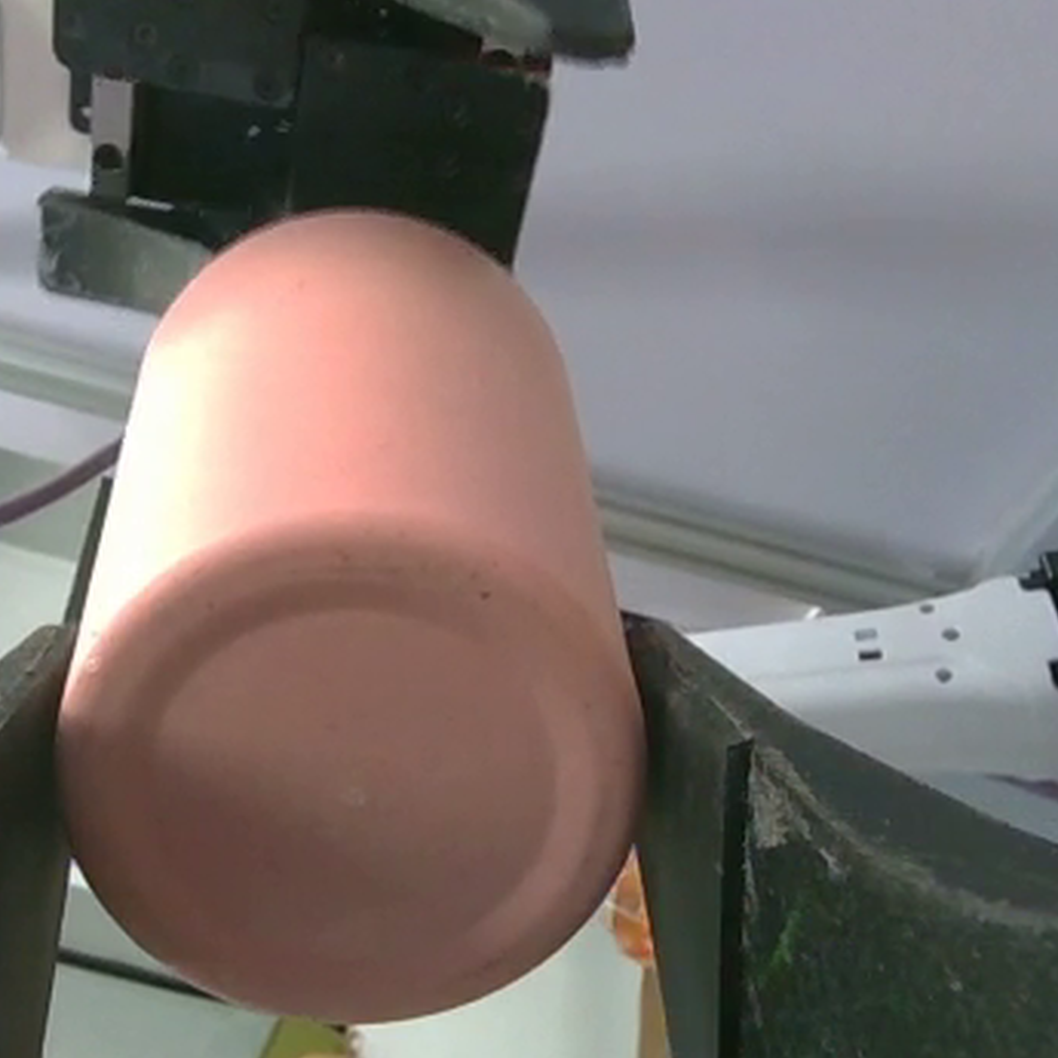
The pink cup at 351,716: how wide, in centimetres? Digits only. 5.7
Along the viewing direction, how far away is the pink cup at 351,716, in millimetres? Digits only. 117
